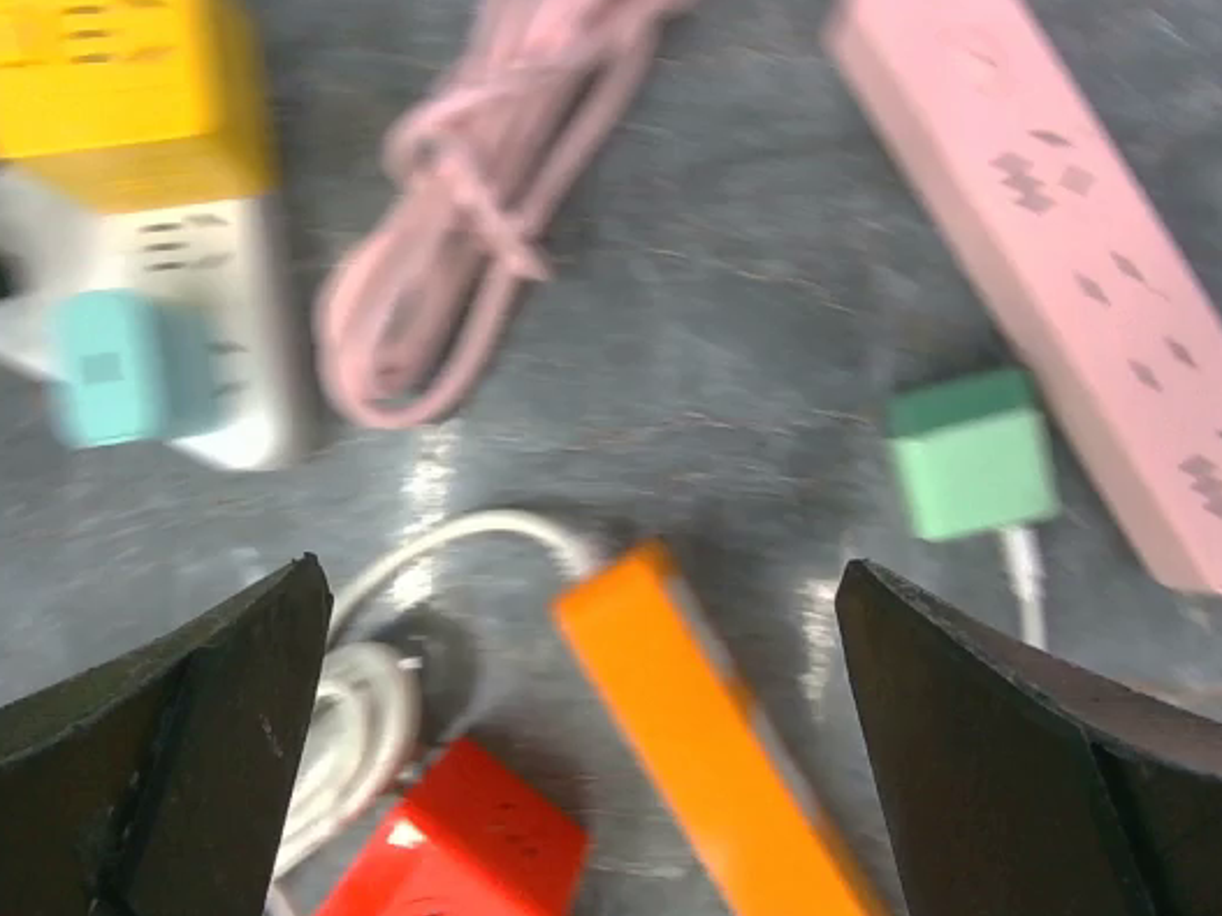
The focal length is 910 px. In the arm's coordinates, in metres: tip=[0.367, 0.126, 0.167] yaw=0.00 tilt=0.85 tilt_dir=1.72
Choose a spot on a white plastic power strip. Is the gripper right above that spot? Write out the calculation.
White plastic power strip: pixel (219, 267)
Where the gripper would land: (666, 505)
Error right in the picture ≈ -0.142 m
Error up in the picture ≈ 0.080 m
Picture right, in the arm's axes = (cos(yaw), sin(yaw)) = (cos(0.00), sin(0.00)) = (1.000, 0.000)
Picture up, in the arm's axes = (-sin(yaw), cos(yaw)) = (0.000, 1.000)
Move = error right · picture right + error up · picture up = -0.142 · (1.000, 0.000) + 0.080 · (0.000, 1.000) = (-0.142, 0.080) m
New position = tip + move = (0.367, 0.126) + (-0.142, 0.080) = (0.225, 0.206) m
Distance to move = √((-0.142)² + 0.080²) = 0.163 m
Lined up (within 0.02 m)? 0.163 ≥ 0.02, so no
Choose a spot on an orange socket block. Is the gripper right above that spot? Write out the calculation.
Orange socket block: pixel (648, 650)
Where the gripper would land: (666, 505)
Error right in the picture ≈ -0.001 m
Error up in the picture ≈ -0.038 m
Picture right, in the arm's axes = (cos(yaw), sin(yaw)) = (cos(0.00), sin(0.00)) = (1.000, 0.000)
Picture up, in the arm's axes = (-sin(yaw), cos(yaw)) = (0.000, 1.000)
Move = error right · picture right + error up · picture up = -0.001 · (1.000, 0.000) + (-0.038) · (0.000, 1.000) = (-0.001, -0.038) m
New position = tip + move = (0.367, 0.126) + (-0.001, -0.038) = (0.366, 0.088) m
Distance to move = √((-0.001)² + (-0.038)²) = 0.038 m
Lined up (within 0.02 m)? 0.038 ≥ 0.02, so no
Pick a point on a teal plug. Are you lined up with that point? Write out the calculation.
Teal plug: pixel (131, 351)
Where the gripper would land: (666, 505)
Error right in the picture ≈ -0.141 m
Error up in the picture ≈ 0.048 m
Picture right, in the arm's axes = (cos(yaw), sin(yaw)) = (cos(0.00), sin(0.00)) = (1.000, 0.000)
Picture up, in the arm's axes = (-sin(yaw), cos(yaw)) = (0.000, 1.000)
Move = error right · picture right + error up · picture up = -0.141 · (1.000, 0.000) + 0.048 · (0.000, 1.000) = (-0.141, 0.048) m
New position = tip + move = (0.367, 0.126) + (-0.141, 0.048) = (0.226, 0.174) m
Distance to move = √((-0.141)² + 0.048²) = 0.149 m
Lined up (within 0.02 m)? 0.149 ≥ 0.02, so no
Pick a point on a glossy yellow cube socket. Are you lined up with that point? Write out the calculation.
Glossy yellow cube socket: pixel (100, 47)
Where the gripper would land: (666, 505)
Error right in the picture ≈ -0.138 m
Error up in the picture ≈ 0.126 m
Picture right, in the arm's axes = (cos(yaw), sin(yaw)) = (cos(0.00), sin(0.00)) = (1.000, 0.000)
Picture up, in the arm's axes = (-sin(yaw), cos(yaw)) = (0.000, 1.000)
Move = error right · picture right + error up · picture up = -0.138 · (1.000, 0.000) + 0.126 · (0.000, 1.000) = (-0.138, 0.126) m
New position = tip + move = (0.367, 0.126) + (-0.138, 0.126) = (0.229, 0.252) m
Distance to move = √((-0.138)² + 0.126²) = 0.187 m
Lined up (within 0.02 m)? 0.187 ≥ 0.02, so no
